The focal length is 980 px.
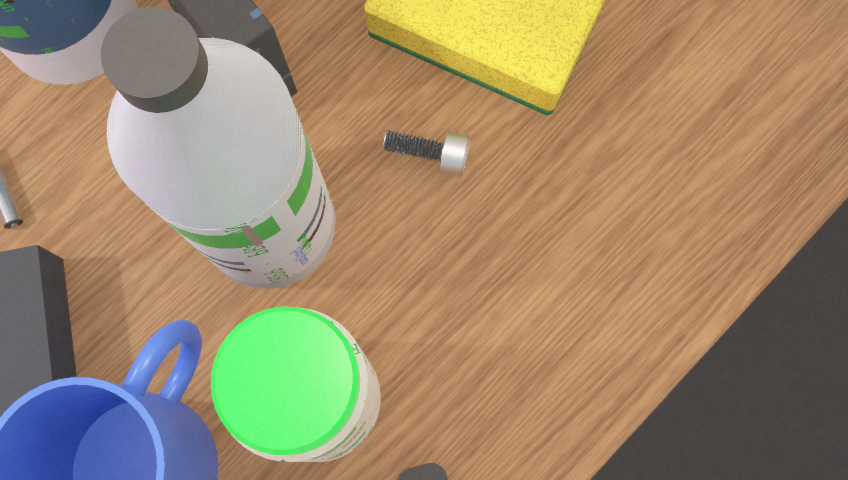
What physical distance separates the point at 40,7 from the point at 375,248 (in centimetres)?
19.7

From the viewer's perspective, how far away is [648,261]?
0.51 m

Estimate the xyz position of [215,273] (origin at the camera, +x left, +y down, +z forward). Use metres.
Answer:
(0.108, 0.017, 0.508)

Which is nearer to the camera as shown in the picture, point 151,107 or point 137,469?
point 151,107

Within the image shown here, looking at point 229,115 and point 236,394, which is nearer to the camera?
point 229,115

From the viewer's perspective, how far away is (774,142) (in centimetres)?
52.0

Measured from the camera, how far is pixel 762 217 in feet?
1.68

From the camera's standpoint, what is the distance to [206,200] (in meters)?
0.35

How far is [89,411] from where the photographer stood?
468mm

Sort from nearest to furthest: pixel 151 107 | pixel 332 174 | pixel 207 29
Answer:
pixel 151 107 → pixel 207 29 → pixel 332 174

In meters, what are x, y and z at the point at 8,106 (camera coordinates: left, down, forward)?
(0.224, -0.072, 0.530)

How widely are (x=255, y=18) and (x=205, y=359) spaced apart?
6.79 inches

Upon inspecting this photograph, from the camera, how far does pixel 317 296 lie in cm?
50.4

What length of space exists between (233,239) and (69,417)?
132 millimetres

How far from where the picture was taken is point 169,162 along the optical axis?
0.34 meters

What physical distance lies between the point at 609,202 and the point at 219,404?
0.782 ft

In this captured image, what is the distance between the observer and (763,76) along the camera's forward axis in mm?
528
